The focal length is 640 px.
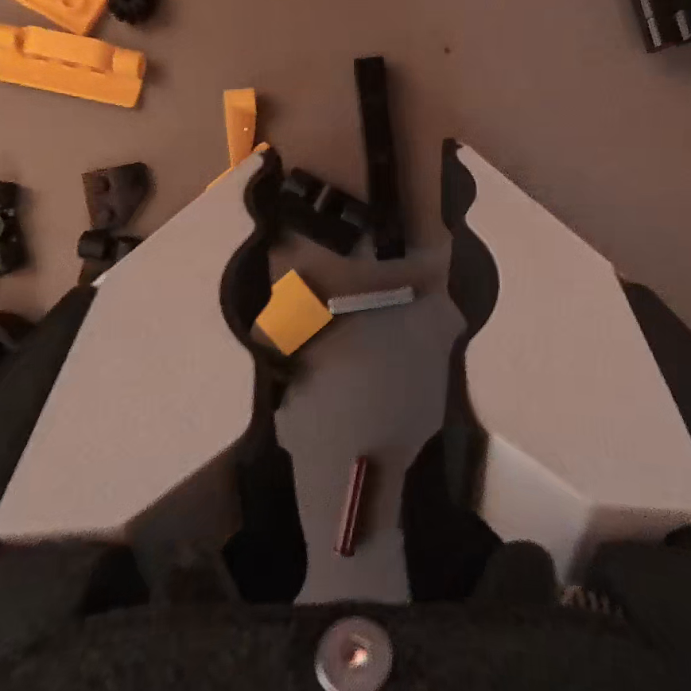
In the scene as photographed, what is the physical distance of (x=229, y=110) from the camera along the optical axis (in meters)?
0.16

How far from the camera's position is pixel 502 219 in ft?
0.34

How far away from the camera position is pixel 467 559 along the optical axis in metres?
0.18

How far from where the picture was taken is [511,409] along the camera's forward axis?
0.253ft

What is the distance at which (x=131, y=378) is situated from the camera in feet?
0.27

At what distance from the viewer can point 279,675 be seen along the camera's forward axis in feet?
0.18

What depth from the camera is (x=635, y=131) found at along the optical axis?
16.9cm

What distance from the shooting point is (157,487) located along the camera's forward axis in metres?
0.07

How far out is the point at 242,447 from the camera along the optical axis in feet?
0.24
